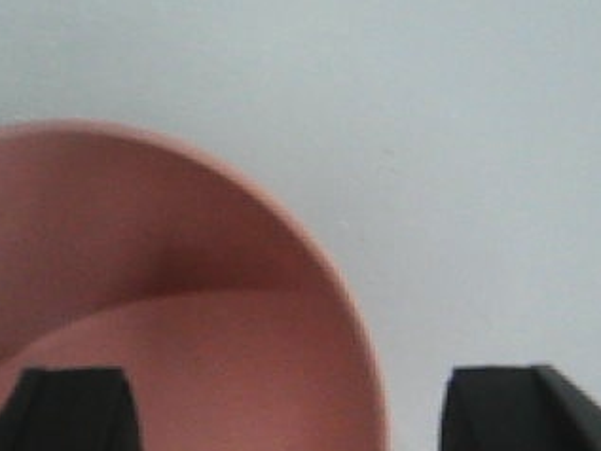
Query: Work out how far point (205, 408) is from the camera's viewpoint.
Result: Point (205, 408) sits 24.5 centimeters from the camera.
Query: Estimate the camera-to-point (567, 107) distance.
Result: The camera is separated from point (567, 107) by 27.6 centimeters.
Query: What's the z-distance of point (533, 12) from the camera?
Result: The range from the camera to point (533, 12) is 27.9 centimeters.
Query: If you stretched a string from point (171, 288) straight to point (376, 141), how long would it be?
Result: The real-world distance between point (171, 288) and point (376, 141) is approximately 7.3 centimeters.
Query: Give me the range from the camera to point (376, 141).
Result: The depth of point (376, 141) is 26.9 centimeters.
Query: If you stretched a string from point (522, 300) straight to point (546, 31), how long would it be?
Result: Between point (522, 300) and point (546, 31), the distance is 8.0 centimeters.
